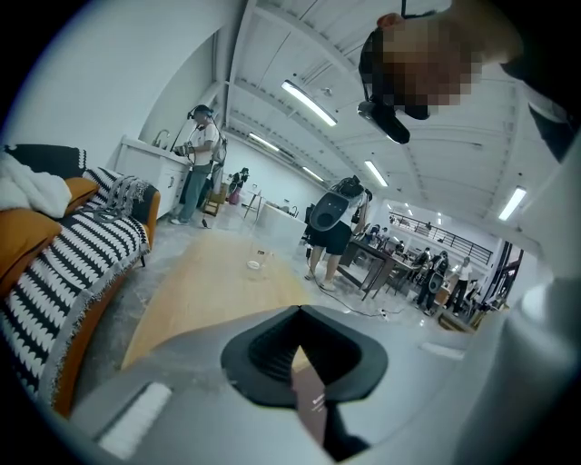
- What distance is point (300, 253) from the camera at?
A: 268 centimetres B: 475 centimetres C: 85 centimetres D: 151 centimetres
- A
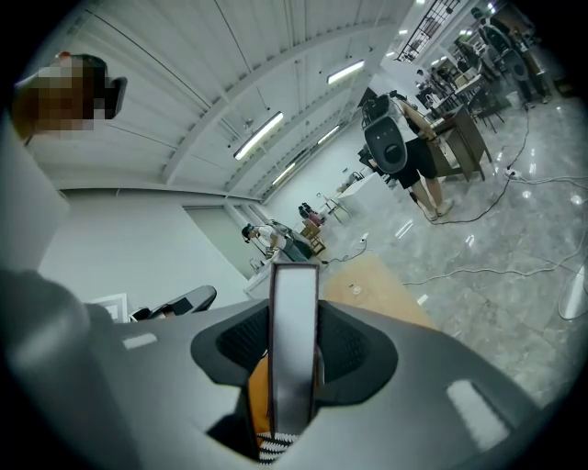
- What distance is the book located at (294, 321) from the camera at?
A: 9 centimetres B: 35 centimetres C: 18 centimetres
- A
